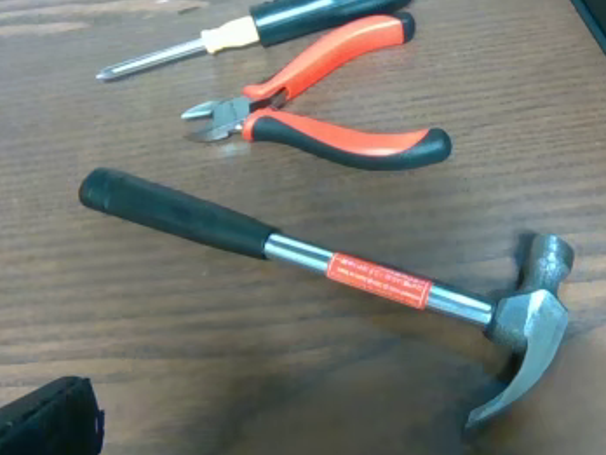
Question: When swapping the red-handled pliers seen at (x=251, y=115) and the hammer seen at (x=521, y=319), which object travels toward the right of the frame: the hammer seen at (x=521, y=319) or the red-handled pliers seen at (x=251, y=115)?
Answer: the red-handled pliers

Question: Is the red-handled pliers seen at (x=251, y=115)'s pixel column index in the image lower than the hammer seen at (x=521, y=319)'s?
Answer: yes

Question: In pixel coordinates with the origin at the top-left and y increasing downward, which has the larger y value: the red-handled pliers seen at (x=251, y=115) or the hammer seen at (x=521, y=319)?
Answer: the hammer

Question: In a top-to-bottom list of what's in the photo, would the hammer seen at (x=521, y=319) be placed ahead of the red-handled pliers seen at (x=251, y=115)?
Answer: no

